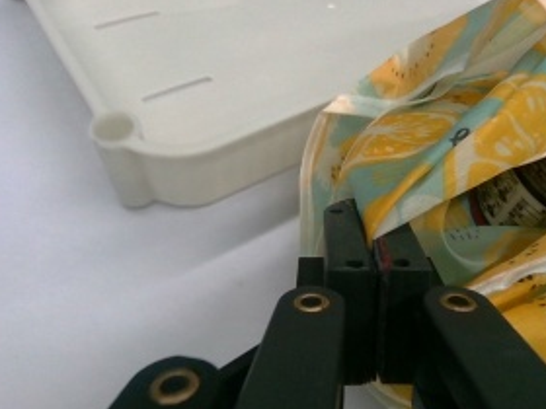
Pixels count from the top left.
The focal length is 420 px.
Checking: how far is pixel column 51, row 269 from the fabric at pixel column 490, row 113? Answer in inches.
6 in
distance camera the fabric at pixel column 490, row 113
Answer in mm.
89 mm
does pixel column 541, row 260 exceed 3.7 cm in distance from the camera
Yep
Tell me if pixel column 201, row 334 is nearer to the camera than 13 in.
Yep
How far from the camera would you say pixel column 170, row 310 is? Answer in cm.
15 cm
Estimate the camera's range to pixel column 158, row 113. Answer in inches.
8 in
